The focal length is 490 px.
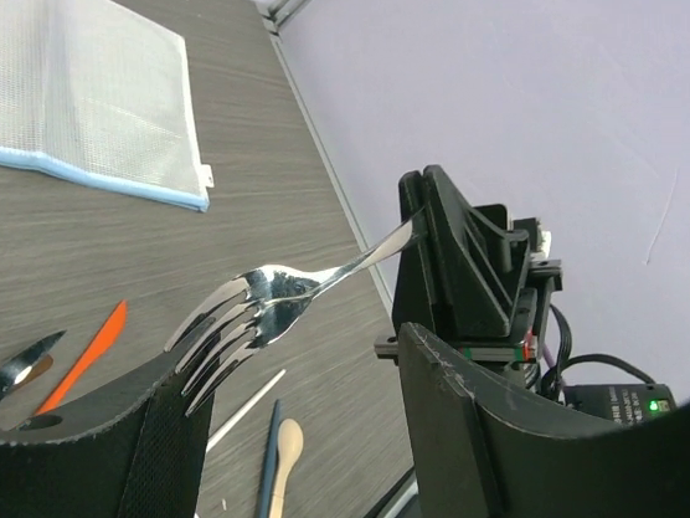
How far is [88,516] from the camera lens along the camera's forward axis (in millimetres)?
60

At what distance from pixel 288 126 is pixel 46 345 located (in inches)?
18.01

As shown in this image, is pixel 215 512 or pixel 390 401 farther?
pixel 390 401

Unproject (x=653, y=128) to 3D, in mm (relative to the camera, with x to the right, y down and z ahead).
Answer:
(353, -149, 574)

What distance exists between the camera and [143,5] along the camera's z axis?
1.834 feet

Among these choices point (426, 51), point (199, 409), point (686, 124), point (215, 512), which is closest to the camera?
point (199, 409)

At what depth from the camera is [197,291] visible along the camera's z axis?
45.7cm

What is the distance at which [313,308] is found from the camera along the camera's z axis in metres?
0.573

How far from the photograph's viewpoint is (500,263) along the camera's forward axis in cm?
25.3

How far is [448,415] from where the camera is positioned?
0.096 metres

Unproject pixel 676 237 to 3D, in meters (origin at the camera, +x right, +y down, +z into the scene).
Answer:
(0.383, -0.024, 0.575)

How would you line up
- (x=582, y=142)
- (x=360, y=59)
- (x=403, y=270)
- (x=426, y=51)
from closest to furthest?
(x=403, y=270)
(x=582, y=142)
(x=426, y=51)
(x=360, y=59)

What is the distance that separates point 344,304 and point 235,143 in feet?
0.788

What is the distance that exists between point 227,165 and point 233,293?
17.92 inches

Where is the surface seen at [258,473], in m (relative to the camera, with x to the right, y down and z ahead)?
(-0.078, 0.193, 0.428)

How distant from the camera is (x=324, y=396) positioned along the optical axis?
0.530 meters

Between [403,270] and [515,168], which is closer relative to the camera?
[403,270]

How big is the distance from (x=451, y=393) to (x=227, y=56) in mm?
649

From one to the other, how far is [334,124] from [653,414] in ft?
2.160

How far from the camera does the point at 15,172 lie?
1.211 feet

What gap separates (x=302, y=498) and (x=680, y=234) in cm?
51.2

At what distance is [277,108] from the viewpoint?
686 mm

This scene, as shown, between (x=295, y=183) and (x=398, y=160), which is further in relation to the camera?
(x=398, y=160)
